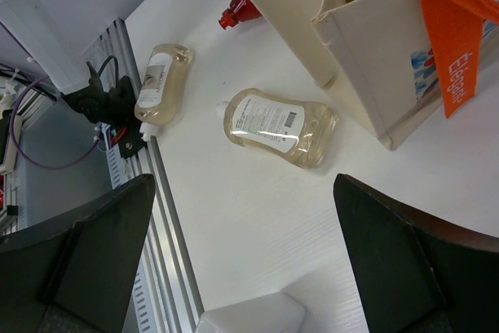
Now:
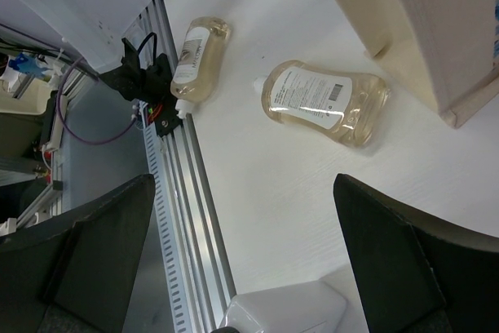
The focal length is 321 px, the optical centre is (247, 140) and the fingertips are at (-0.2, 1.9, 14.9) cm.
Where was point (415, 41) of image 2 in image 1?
[351, 86]
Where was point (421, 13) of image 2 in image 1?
[354, 66]
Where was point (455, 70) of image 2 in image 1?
[386, 105]
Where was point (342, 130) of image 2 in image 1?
[297, 153]
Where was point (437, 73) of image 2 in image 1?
[372, 109]
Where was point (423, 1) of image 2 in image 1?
[354, 58]
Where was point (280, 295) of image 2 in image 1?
[245, 308]
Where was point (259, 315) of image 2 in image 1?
[228, 329]
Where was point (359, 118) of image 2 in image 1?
[311, 143]
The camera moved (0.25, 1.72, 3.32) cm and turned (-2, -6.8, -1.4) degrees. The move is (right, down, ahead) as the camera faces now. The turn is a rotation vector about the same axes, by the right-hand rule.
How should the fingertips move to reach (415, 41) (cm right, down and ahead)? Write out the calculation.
Same point in image 1: (351, 86)
Lens distortion: small
With the camera's turn undone = (351, 86) rotated by (2, 6.8, 1.4) degrees = (397, 75)
Parallax in y = 75 − 41 = 34 px
Pixels from centre = 75 − 140 = -65 px
Depth = (focal length × move down − pixels from centre × move ahead) ÷ parallax = (321 × 1.72 − (-65) × 3.32) ÷ 34 = (552.12 − (-215.8)) ÷ 34 = 767.92 ÷ 34 = 22.6 cm
Right of the camera ≈ 12.0 cm
Down from the camera ≈ -7.1 cm
From the fingertips = (right, down, depth) − fingertips = (12.0, -7.1, 22.6) − (-0.2, 1.9, 14.9) = (12.2, -9.0, 7.7) cm
Would closing now pinch that exact spot? no
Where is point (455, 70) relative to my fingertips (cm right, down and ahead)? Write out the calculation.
Same point in image 1: (386, 105)
Lens distortion: small
With the camera's turn undone = (386, 105) rotated by (2, 6.8, 1.4) degrees = (436, 95)
Parallax in y = 95 − 70 = 25 px
Pixels from centre = 95 − 140 = -45 px
Depth = (focal length × move down − pixels from centre × move ahead) ÷ parallax = (321 × 1.72 − (-45) × 3.32) ÷ 25 = (552.12 − (-149.4)) ÷ 25 = 701.52 ÷ 25 = 28.1 cm
Right of the camera ≈ 18.6 cm
Down from the camera ≈ -6.2 cm
From the fingertips = (right, down, depth) − fingertips = (18.6, -6.2, 28.1) − (-0.2, 1.9, 14.9) = (18.8, -8.1, 13.2) cm
Would closing now pinch that exact spot? no
